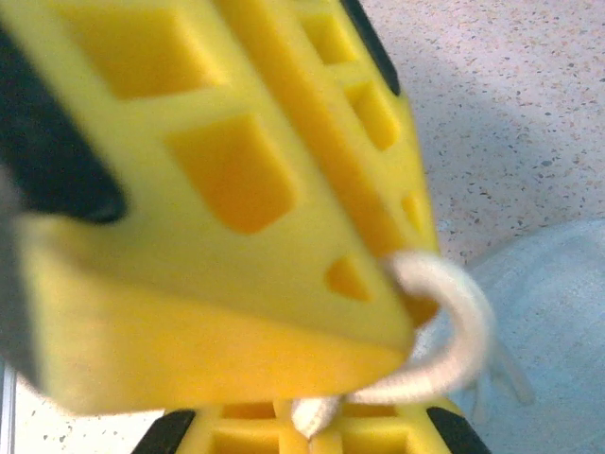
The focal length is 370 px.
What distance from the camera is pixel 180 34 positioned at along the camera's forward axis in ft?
0.12

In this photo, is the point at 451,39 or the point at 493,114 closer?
the point at 493,114

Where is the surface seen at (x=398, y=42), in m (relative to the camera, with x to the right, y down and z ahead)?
(0.078, -0.156, 0.304)

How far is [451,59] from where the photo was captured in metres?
0.28

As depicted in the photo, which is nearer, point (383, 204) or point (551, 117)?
point (383, 204)

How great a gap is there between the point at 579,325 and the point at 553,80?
0.569 ft

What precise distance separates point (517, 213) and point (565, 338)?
3.11 inches

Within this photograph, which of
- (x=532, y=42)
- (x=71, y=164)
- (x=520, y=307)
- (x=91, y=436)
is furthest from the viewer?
(x=532, y=42)

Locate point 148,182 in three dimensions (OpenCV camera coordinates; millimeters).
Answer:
(-13, -4, 30)

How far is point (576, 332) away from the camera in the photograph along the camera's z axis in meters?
0.14

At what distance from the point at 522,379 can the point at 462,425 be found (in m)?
0.09

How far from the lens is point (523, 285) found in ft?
0.48

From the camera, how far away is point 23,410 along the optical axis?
22.9 centimetres

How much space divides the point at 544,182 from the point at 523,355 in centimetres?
11.3

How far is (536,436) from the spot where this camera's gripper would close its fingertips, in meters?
0.09

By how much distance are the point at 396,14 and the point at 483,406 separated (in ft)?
1.05

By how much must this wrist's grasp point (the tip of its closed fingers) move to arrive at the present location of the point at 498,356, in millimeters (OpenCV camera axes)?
(67, 9, 35)

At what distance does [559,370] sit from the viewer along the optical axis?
0.14 meters

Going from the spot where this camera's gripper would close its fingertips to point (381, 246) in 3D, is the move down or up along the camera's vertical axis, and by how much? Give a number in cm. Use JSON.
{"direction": "up", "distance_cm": 3.3}

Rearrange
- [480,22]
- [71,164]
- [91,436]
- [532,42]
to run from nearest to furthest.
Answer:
[71,164], [91,436], [532,42], [480,22]

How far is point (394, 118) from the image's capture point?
5.5 cm

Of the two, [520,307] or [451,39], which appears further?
[451,39]

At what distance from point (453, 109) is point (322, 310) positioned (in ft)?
0.83

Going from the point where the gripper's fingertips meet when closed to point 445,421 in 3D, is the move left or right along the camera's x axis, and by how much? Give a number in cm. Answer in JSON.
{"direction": "right", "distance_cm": 2.1}

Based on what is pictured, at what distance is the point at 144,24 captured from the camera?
3.4 centimetres

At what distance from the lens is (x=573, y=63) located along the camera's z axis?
24.0cm

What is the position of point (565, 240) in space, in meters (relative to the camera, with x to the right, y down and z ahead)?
(0.110, 0.004, 0.154)
